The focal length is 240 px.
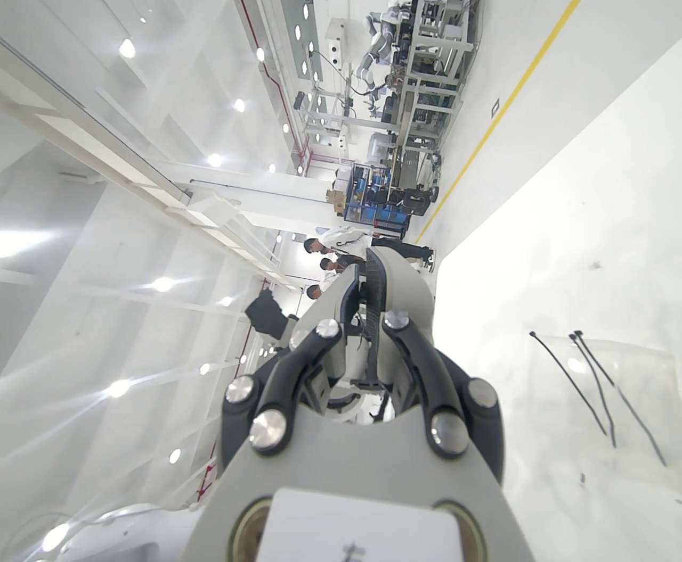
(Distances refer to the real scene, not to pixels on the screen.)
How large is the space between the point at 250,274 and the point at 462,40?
25.851 feet

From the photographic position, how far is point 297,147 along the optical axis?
27.107ft

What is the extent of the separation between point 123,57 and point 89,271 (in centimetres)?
432.3

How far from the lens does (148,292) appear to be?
18.824 feet

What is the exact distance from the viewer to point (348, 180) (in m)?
5.58

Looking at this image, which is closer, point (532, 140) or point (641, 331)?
point (641, 331)

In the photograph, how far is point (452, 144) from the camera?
3.43 m

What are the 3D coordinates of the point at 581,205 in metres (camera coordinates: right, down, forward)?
(0.266, -0.070, 0.287)

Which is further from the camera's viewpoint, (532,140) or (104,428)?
(104,428)

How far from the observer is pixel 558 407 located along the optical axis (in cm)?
26.4

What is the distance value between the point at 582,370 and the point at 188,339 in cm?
812.8

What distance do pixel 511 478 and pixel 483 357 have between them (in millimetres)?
162

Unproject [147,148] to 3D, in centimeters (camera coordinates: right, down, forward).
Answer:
(-471.1, -251.6, 521.7)

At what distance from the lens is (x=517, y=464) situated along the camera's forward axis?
1.005 feet

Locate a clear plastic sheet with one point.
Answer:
(639, 373)

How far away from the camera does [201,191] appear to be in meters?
5.33

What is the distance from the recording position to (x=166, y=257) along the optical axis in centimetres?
590.8

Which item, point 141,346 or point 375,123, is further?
point 141,346
